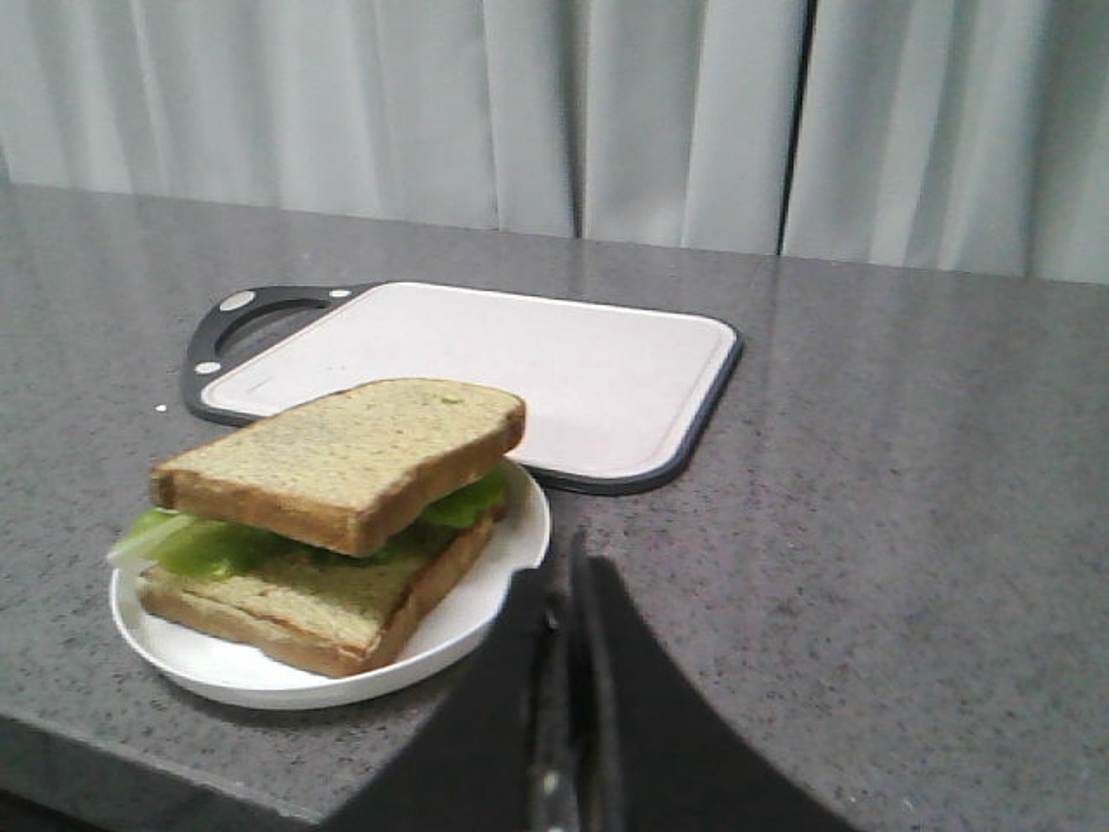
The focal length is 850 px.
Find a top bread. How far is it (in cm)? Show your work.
Location: (349, 455)
Edge pixels: (224, 521), (526, 408)
Span in the image = sqrt((526 - 224)**2 + (521 - 408)**2) = 322 px
Actual span ~ 13.7 cm
Distance = focal length * actual span / span in the image = 850 * 13.7 / 322 = 36.2 cm
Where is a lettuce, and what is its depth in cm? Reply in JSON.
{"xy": [189, 543], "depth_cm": 34.3}
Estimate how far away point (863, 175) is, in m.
0.734
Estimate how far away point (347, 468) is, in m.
0.330
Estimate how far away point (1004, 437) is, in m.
0.481
